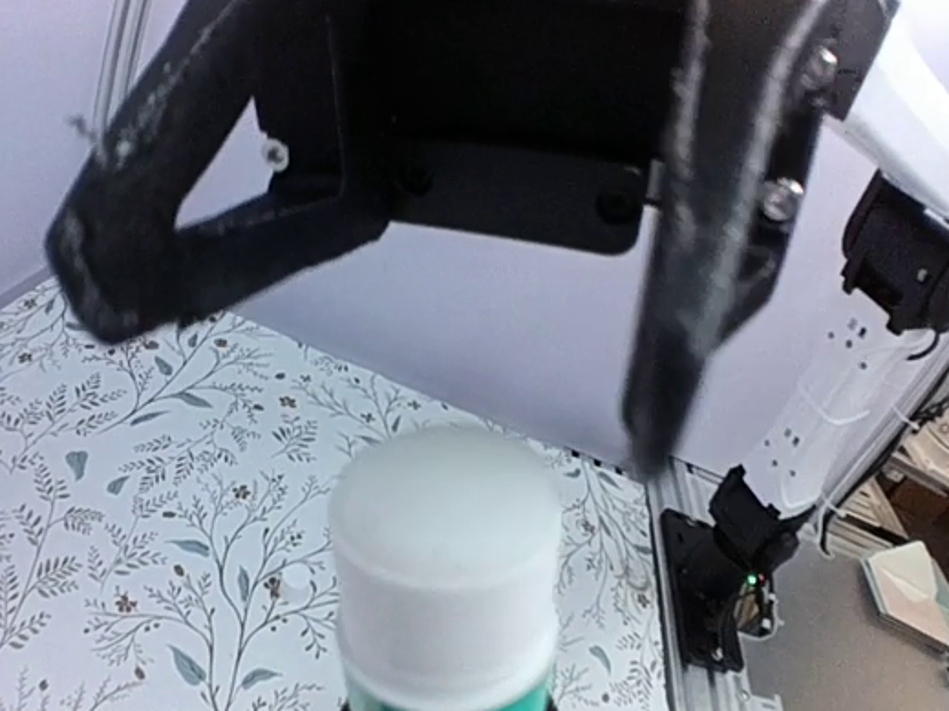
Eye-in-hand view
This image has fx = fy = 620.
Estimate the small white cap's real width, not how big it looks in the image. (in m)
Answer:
That'd be about 0.015 m.
